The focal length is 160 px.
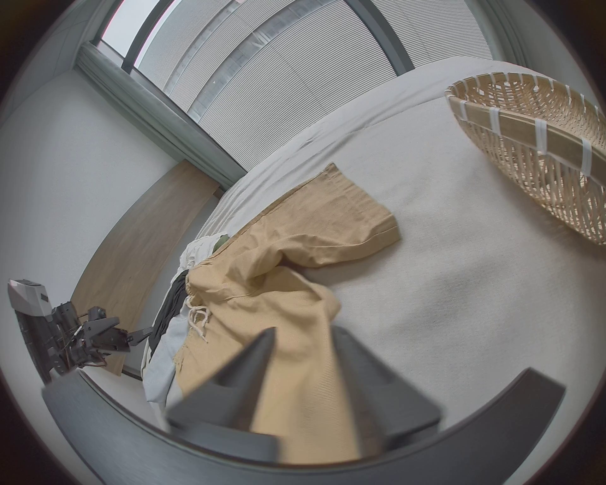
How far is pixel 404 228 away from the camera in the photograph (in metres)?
0.140

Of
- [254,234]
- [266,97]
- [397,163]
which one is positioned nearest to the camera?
[397,163]

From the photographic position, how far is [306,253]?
159 millimetres

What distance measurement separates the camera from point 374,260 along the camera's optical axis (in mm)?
145

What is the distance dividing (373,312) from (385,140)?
289 millimetres

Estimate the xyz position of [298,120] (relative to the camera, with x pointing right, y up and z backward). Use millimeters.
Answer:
(-31, 828, -946)

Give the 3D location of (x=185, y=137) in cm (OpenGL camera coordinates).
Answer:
(-86.8, 77.7, -91.1)

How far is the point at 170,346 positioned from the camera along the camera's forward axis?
0.310 m

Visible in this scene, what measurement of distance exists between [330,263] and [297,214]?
14.7 centimetres

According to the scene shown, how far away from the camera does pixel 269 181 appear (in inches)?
21.66

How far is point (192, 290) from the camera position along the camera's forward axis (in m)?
0.306

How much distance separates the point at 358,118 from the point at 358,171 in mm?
311

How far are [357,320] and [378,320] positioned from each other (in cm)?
1.8

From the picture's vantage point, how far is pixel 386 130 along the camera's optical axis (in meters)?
0.267

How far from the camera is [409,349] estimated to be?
0.285 ft

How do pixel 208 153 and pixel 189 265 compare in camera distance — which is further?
pixel 208 153

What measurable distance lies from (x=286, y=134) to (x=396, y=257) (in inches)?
47.30

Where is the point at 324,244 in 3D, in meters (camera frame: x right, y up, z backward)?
(0.021, -0.001, -0.160)

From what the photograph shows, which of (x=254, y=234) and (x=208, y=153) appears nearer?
(x=254, y=234)

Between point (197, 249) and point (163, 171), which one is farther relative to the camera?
point (163, 171)

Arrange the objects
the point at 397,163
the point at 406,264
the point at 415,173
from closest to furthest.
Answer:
the point at 406,264 → the point at 415,173 → the point at 397,163

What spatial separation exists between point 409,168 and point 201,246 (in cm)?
61.4

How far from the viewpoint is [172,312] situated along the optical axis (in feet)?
1.272
